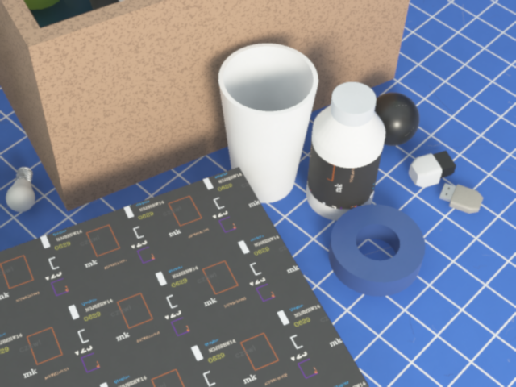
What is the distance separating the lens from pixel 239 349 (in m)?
0.572

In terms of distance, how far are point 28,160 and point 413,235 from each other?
0.306m

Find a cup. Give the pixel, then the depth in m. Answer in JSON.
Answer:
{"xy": [267, 133], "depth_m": 0.631}

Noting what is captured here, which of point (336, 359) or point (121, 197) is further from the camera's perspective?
point (121, 197)

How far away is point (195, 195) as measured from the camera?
2.113ft

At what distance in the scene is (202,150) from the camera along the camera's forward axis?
2.392ft

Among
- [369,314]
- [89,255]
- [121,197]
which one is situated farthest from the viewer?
[121,197]

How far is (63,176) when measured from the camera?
2.191 feet

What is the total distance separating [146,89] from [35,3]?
172 millimetres

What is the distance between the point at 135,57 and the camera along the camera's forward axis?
2.025 feet

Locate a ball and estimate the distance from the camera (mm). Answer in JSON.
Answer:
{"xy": [397, 117], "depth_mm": 714}

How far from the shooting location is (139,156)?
0.695 meters

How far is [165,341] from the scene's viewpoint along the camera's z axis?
0.574 meters

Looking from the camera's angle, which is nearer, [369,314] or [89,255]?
[89,255]

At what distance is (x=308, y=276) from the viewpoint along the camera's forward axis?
66.9 cm

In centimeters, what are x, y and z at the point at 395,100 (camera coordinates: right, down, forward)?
(10.7, -7.3, 71.8)

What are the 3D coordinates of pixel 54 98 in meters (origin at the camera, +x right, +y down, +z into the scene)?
(-0.134, -0.062, 0.607)

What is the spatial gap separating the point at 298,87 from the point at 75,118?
0.161 metres

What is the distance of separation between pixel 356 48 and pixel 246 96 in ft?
0.365
